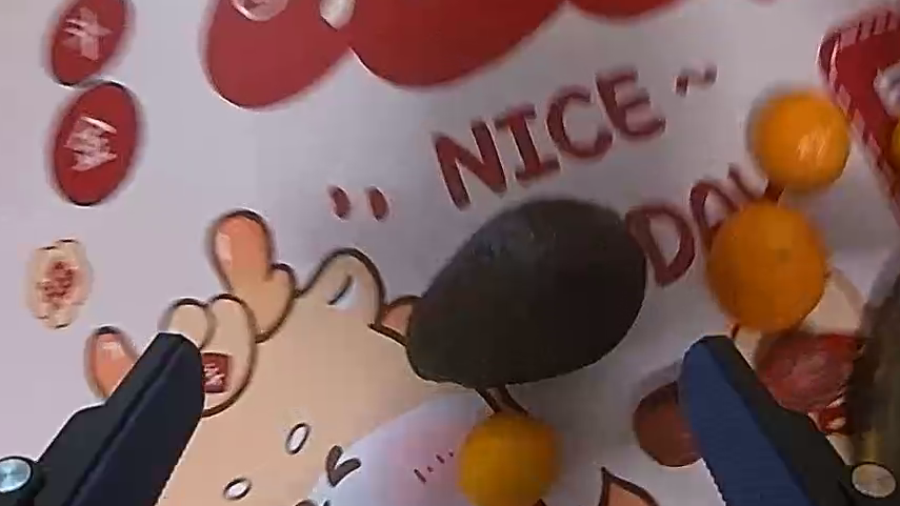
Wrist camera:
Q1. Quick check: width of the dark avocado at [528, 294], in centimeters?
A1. 7.5 centimeters

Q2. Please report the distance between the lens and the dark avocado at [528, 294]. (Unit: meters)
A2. 0.186 meters

